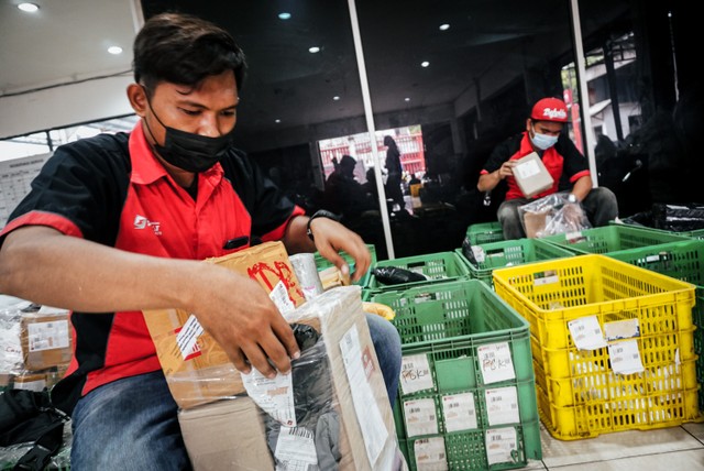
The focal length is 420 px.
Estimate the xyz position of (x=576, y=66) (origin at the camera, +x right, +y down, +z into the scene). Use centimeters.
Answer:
(188, -141, 355)

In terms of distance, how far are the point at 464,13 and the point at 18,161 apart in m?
4.24

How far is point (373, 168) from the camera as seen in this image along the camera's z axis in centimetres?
370

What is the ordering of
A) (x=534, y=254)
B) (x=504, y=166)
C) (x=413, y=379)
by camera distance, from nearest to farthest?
(x=413, y=379)
(x=534, y=254)
(x=504, y=166)

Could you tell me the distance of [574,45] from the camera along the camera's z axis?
354cm

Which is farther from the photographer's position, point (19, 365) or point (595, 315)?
point (19, 365)

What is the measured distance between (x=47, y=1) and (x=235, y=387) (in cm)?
385

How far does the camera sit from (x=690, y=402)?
4.91 feet

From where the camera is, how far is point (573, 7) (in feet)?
11.5

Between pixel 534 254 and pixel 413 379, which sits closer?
pixel 413 379

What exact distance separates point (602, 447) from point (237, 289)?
1.47 m

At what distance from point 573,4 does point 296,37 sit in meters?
2.30

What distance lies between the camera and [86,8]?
341 centimetres

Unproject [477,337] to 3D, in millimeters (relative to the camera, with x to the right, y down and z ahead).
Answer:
(407, 329, 1372)

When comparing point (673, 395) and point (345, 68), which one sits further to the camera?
point (345, 68)

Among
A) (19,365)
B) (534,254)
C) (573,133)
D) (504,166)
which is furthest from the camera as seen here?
(573,133)

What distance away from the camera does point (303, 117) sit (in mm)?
3660

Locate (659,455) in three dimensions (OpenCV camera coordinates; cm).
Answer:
(100, 72, 138)

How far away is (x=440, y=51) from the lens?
11.6ft

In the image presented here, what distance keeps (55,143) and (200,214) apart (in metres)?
4.11

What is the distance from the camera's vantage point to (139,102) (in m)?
1.06

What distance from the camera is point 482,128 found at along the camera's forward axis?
3629mm

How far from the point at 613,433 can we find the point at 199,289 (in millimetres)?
1596
